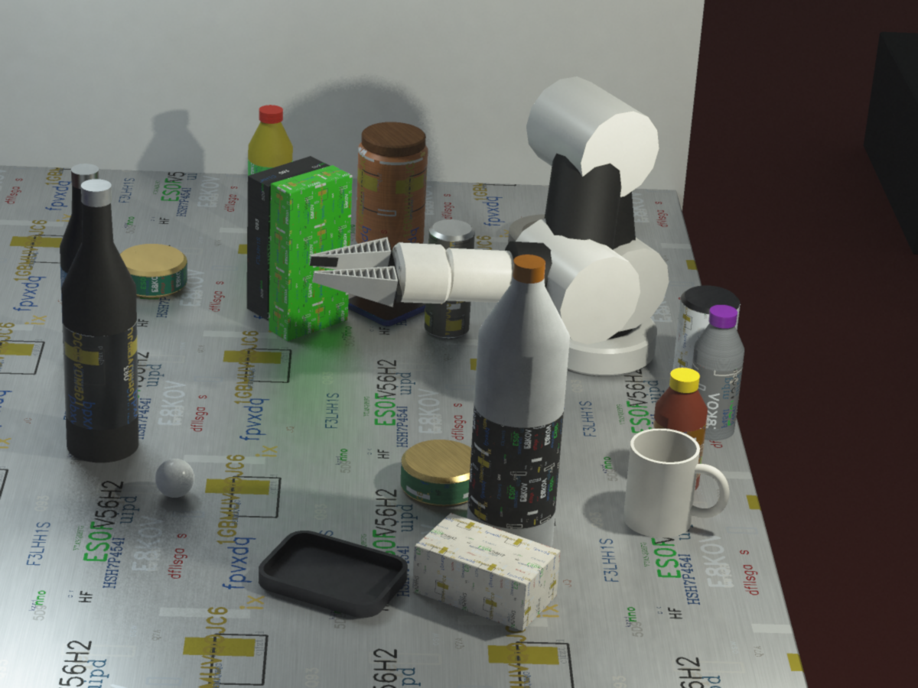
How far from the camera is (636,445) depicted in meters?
2.34

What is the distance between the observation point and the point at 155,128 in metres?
3.04

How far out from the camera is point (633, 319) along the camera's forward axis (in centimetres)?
261.2

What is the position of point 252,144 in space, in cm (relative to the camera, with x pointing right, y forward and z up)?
(-25.8, 286.0, 24.8)

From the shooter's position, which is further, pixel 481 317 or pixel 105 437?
pixel 481 317

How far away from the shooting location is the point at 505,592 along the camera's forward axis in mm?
2162

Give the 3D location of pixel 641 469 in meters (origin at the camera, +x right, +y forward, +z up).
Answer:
(0.183, 2.303, -0.126)

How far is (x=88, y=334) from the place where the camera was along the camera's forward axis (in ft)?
7.65

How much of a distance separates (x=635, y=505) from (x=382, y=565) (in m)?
0.27

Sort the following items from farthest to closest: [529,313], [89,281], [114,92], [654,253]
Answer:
[114,92], [654,253], [89,281], [529,313]

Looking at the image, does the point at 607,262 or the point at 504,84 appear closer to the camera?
the point at 607,262

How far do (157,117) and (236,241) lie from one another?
251mm

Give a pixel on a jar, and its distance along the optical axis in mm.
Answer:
(392, 183), 2821 mm

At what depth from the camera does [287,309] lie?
8.667 ft

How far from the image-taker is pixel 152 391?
2542mm

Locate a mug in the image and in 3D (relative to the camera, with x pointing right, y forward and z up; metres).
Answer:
(666, 484), at (0.208, 2.299, -0.141)

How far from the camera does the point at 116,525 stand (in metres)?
2.30

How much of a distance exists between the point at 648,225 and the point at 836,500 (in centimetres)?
103.1

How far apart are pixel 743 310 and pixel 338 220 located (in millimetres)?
1949
